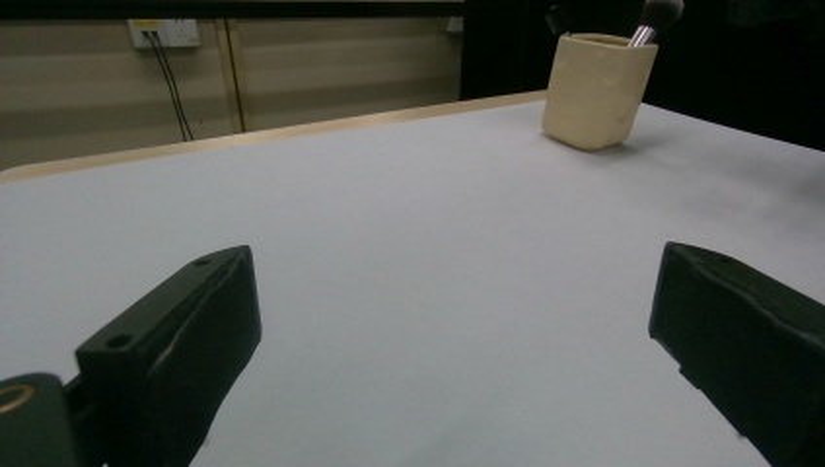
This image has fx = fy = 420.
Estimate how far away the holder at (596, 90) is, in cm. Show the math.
True span ≈ 9.8 cm
Edge pixels: (549, 79), (639, 103)
Span in pixels = √((639 − 549)² + (103 − 79)²) = 93 px
Distance from the camera = focal length × true span / span in pixels = 420 × 9.8 / 93 = 44.3 cm
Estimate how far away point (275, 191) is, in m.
0.346
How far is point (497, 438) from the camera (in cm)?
17.6
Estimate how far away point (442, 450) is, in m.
0.170
